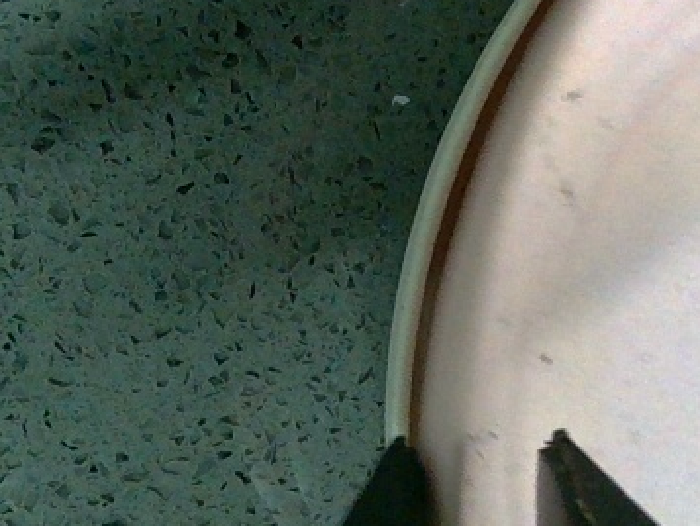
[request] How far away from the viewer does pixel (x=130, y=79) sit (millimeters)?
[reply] 123 millimeters
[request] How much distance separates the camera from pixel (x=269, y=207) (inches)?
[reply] 5.2 inches
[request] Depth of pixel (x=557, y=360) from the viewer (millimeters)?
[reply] 127 millimeters
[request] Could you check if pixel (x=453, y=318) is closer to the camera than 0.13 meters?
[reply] yes
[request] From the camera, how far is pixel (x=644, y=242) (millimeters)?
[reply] 129 millimeters
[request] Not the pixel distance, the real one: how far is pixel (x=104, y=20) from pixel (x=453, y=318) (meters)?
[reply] 0.070 meters
